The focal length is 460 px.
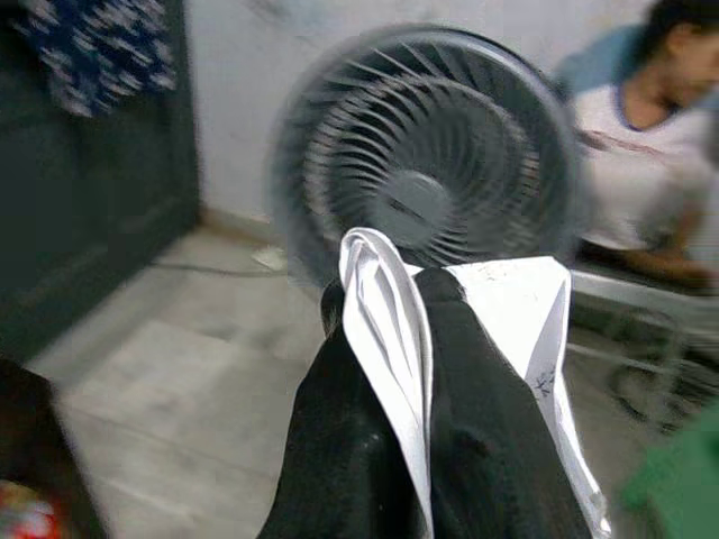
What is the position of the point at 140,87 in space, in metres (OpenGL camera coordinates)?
(-0.484, 0.404, -1.019)

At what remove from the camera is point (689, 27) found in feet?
2.589

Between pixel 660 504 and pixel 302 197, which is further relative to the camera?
pixel 660 504

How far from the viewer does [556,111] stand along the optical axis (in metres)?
0.314

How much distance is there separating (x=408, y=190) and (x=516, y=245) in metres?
0.095

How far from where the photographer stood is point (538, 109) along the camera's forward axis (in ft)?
1.038

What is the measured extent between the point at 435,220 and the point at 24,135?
88.1cm

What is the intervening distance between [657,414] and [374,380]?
1.180 m

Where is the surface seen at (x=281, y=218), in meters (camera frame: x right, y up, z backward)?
(-0.066, 0.042, -0.394)

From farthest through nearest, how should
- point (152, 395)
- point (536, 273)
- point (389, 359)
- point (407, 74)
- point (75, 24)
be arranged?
point (152, 395) > point (75, 24) > point (407, 74) > point (536, 273) > point (389, 359)

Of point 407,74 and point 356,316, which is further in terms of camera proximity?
point 407,74

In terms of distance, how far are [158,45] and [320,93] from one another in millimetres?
873

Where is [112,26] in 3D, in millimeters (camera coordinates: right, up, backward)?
(-486, 480, -906)

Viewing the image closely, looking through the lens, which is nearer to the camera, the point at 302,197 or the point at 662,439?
the point at 302,197

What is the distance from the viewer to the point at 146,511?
0.792 m

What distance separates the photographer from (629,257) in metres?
0.891

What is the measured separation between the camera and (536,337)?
102 mm

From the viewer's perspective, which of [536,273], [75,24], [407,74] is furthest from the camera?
[75,24]

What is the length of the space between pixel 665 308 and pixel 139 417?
1055 millimetres

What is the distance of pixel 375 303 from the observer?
68 millimetres

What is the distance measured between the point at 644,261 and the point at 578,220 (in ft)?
2.201

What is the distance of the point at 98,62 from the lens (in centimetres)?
84.0

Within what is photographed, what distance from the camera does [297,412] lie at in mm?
61
